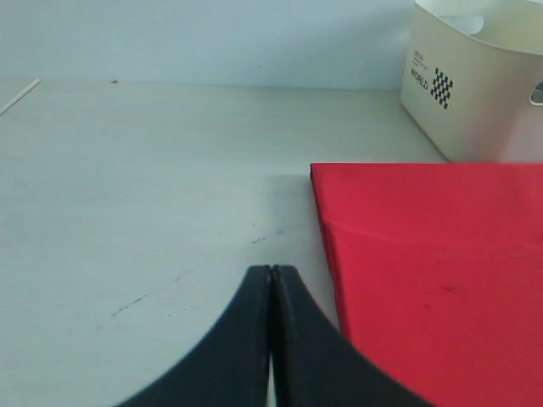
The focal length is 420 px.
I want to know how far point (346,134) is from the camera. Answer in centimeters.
Around 54.3 centimeters.

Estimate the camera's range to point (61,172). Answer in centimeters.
It's roughly 45.4 centimeters from the lens.

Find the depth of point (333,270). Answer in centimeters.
Roughly 32.8 centimeters from the viewpoint.

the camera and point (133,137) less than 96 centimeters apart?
Yes.

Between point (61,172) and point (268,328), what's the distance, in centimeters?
Straight line: 42.6 centimeters.

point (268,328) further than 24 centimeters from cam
No.

